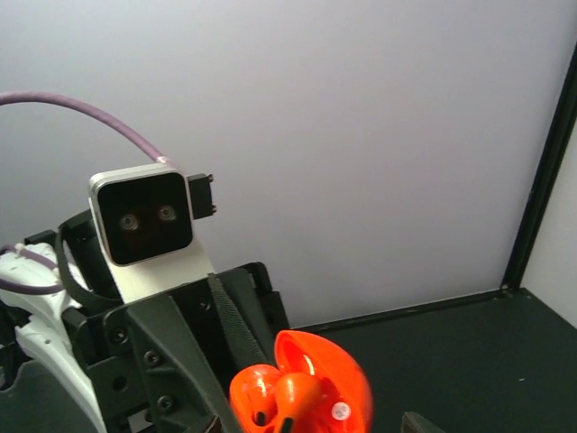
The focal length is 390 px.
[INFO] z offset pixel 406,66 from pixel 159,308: 18 inches
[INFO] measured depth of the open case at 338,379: 5 inches
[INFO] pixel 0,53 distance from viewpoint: 20 inches
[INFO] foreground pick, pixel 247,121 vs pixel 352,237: pixel 247,121
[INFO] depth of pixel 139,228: 7 inches
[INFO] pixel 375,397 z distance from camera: 24 inches
